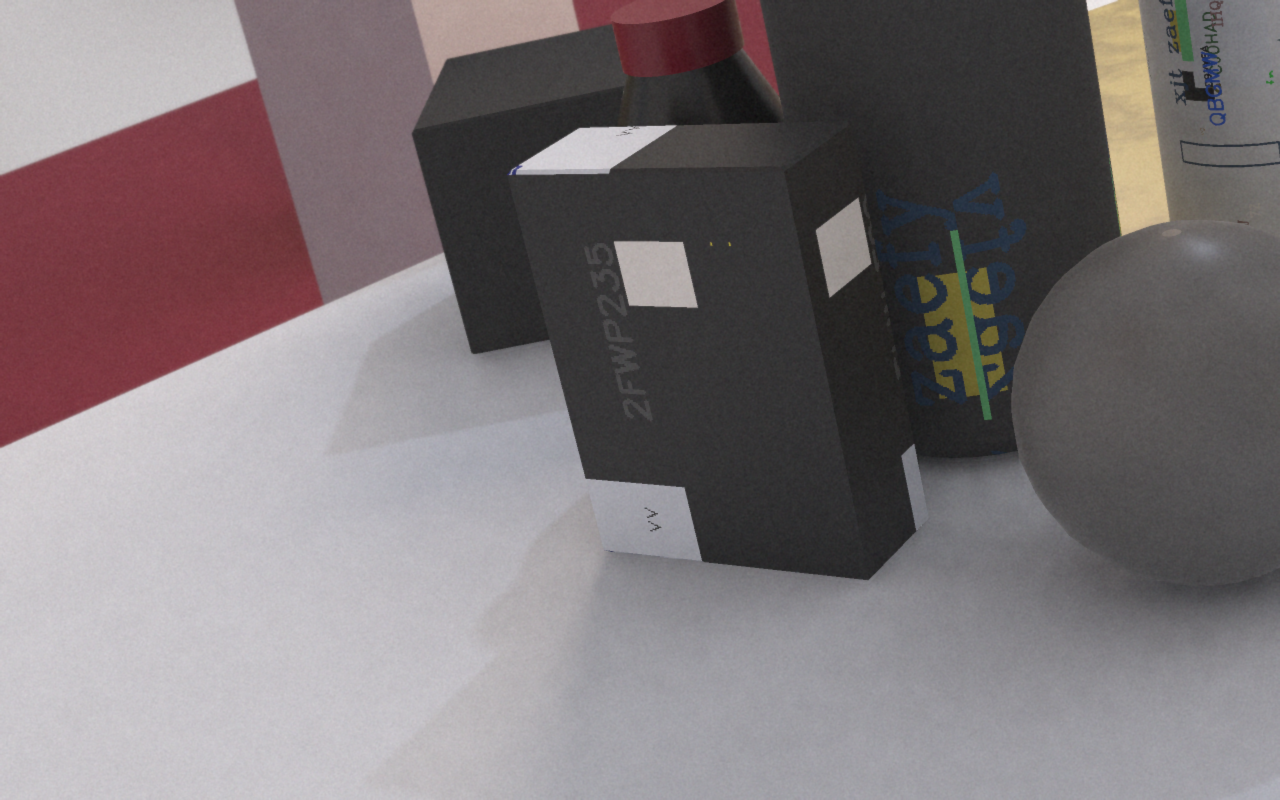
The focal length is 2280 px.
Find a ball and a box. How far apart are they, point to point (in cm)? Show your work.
Ball: pixel (1160, 402), depth ≈ 41.6 cm
Box: pixel (724, 343), depth ≈ 48.0 cm
Gap in the image plane ≈ 7.8 cm
Depth gap = 48.0 - 41.6 = 6.4 cm
Total distance = √(gap in the image plane² + depth gap²) = √(7.8² + 6.4²) = 10.1 cm
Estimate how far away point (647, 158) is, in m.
0.48
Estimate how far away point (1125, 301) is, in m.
0.42
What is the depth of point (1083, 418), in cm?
42.4
